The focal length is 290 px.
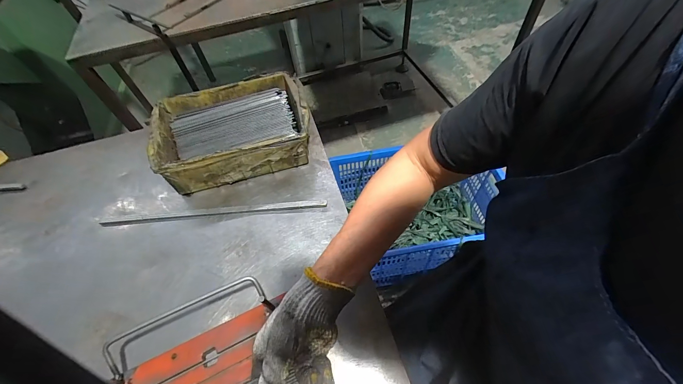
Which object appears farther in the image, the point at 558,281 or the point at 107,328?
the point at 107,328

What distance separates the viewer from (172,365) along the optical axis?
338mm

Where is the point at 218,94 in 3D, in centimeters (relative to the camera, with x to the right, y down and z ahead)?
(-22.5, -18.0, 53.7)

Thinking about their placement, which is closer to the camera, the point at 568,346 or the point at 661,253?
the point at 661,253

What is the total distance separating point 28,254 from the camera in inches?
17.82

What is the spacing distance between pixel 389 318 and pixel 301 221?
0.722 feet

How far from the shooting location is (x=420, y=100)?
1574 millimetres

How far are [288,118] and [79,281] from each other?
1.302 feet

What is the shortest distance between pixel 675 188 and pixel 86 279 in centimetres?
61.5

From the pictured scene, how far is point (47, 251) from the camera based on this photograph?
1.484ft

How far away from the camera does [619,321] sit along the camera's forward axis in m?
0.183

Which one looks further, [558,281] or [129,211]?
[129,211]

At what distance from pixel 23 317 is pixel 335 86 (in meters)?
1.564

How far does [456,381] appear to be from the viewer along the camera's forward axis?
1.368 ft

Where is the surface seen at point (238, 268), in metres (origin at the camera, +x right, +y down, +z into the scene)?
(-0.146, 0.108, 0.413)

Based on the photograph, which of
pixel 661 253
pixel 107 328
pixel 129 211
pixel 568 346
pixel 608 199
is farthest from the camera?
pixel 129 211

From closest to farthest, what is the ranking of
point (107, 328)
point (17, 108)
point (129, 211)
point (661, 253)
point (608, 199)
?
point (661, 253) → point (608, 199) → point (107, 328) → point (129, 211) → point (17, 108)

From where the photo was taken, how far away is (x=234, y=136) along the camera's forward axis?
509mm

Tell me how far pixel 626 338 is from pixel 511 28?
2174mm

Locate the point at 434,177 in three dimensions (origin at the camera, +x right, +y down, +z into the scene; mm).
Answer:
(113, -18, 355)

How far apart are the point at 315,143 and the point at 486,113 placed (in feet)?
1.081

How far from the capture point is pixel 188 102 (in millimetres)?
535

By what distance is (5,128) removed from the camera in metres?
1.444
